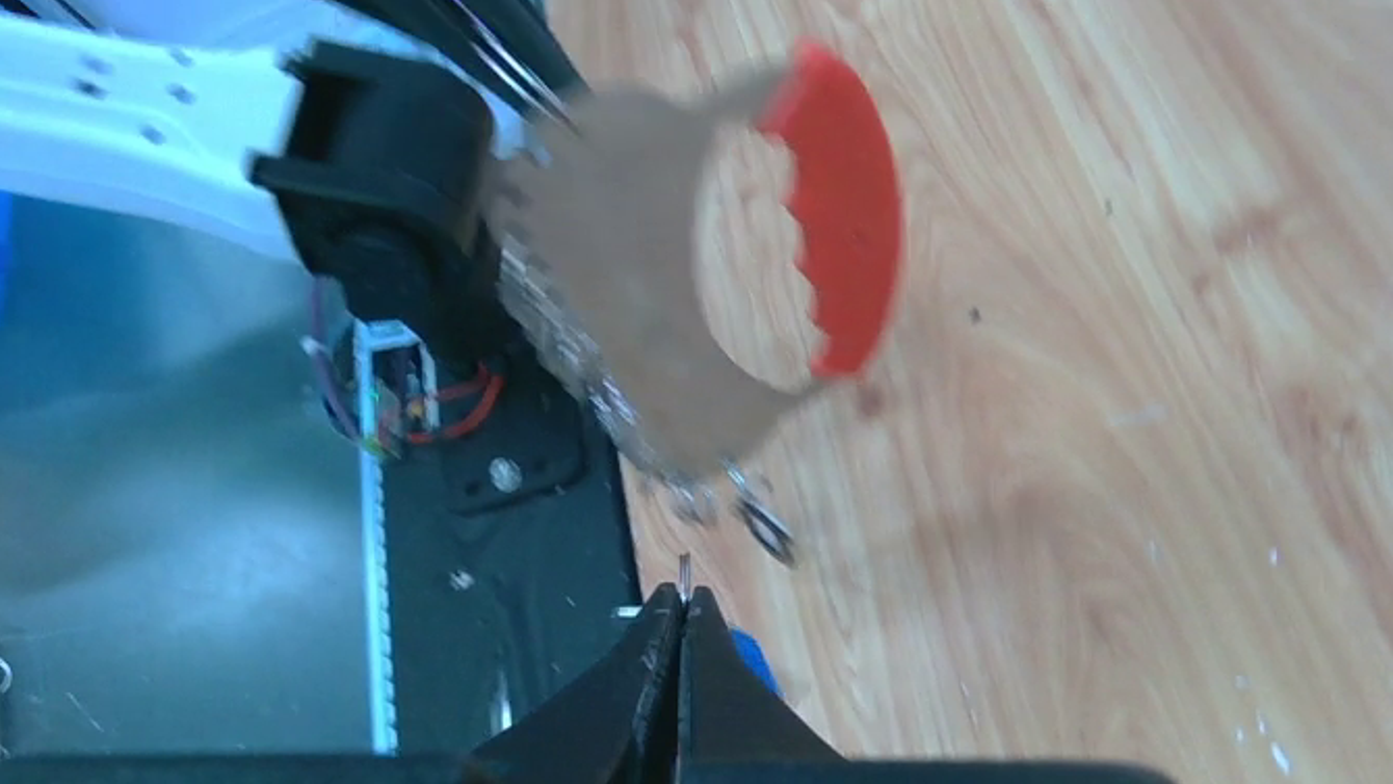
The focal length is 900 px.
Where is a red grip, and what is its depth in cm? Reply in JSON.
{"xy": [822, 117], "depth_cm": 18.7}
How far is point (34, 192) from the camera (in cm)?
33.8
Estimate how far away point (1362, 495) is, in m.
0.318
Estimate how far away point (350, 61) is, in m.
0.332
